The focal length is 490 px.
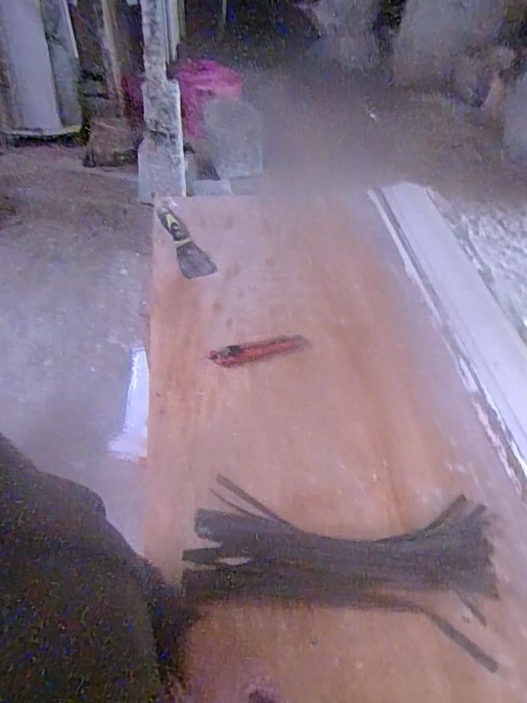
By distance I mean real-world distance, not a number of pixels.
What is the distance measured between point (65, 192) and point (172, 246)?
192.1 cm

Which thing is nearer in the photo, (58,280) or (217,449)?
(217,449)

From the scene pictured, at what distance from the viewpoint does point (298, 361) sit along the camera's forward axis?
739 mm

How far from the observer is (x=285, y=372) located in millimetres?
724

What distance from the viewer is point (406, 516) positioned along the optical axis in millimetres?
578

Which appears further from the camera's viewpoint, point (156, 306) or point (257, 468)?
point (156, 306)

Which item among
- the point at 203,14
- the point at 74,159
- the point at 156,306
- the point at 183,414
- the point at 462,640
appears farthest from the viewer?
the point at 74,159

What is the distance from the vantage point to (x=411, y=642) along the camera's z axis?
0.489 meters

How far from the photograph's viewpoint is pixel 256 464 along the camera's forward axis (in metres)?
0.618

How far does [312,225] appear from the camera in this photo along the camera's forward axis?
93.2cm

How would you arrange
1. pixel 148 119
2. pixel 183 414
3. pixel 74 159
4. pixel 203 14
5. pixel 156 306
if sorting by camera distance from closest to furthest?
pixel 183 414
pixel 156 306
pixel 148 119
pixel 203 14
pixel 74 159

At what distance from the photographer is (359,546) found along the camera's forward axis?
54.1cm

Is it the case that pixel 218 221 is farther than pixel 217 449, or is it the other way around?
pixel 218 221

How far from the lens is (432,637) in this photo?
49.1cm

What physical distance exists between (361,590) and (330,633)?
0.053 metres

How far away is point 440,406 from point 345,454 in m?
0.163

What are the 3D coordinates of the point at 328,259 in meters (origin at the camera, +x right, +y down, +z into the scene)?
(0.117, -0.166, 0.886)

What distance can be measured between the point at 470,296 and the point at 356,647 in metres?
0.522

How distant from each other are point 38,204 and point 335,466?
2.404m

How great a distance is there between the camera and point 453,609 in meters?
0.503

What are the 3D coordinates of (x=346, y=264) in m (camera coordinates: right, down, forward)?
(0.150, -0.156, 0.887)

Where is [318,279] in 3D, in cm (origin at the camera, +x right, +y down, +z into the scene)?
(9.6, -12.5, 85.5)

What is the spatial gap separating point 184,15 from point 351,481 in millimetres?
2593
